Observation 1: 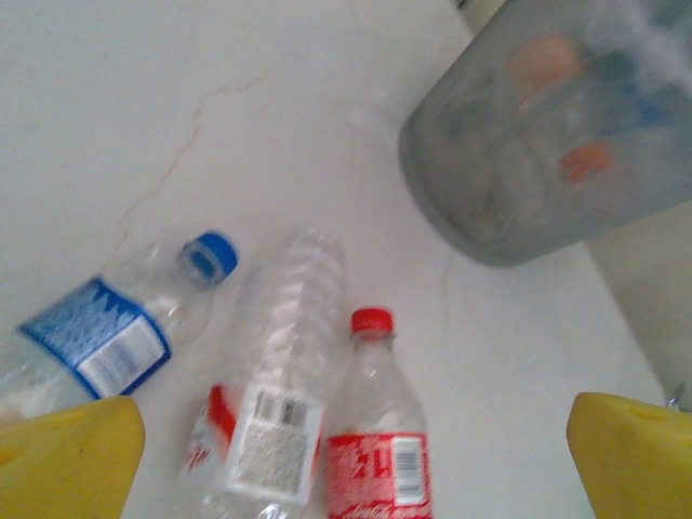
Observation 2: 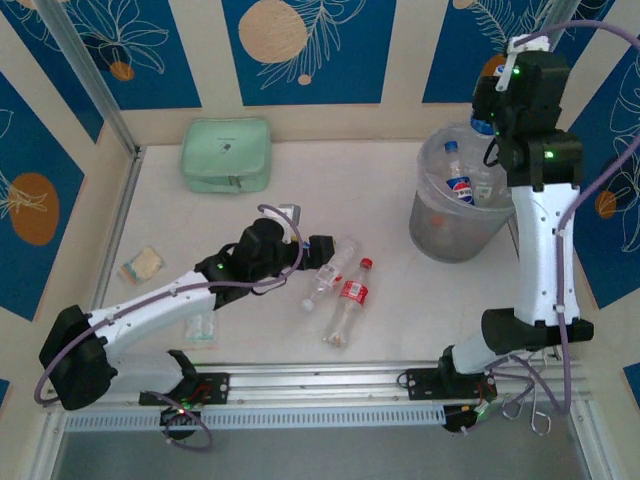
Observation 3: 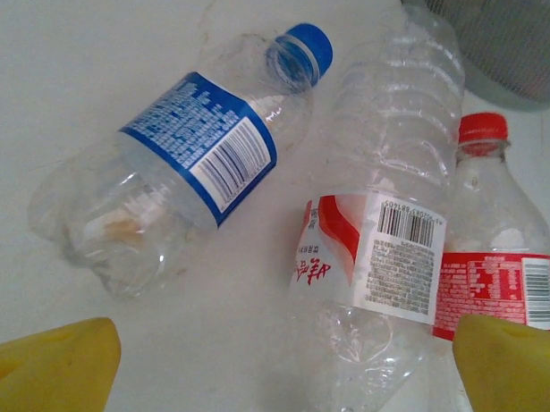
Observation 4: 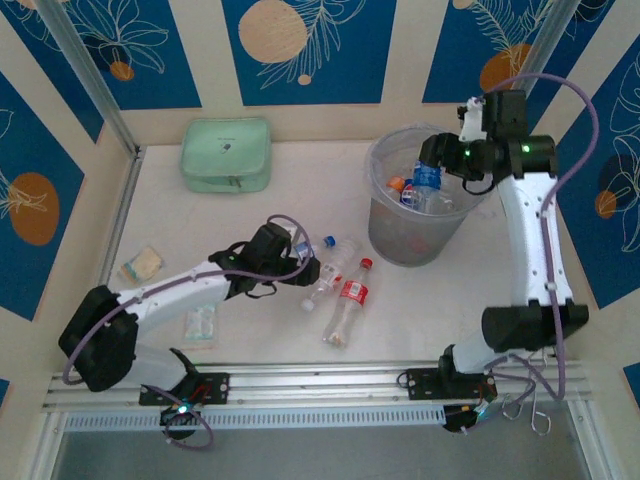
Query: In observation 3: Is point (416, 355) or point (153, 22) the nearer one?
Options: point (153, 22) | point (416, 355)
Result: point (416, 355)
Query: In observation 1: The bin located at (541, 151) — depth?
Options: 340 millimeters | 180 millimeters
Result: 340 millimeters
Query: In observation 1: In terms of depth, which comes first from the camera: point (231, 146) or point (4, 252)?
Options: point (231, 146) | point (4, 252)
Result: point (4, 252)
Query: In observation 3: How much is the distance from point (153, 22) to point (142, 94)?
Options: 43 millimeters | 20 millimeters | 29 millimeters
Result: 43 millimeters
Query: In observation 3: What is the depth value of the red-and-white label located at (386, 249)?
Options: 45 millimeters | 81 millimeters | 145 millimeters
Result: 145 millimeters
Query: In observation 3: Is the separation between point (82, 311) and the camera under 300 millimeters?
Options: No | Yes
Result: Yes
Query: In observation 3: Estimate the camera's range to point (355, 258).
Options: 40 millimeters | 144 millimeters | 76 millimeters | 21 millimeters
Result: 144 millimeters
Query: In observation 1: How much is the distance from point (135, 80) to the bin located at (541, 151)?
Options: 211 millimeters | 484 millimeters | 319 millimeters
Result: 319 millimeters
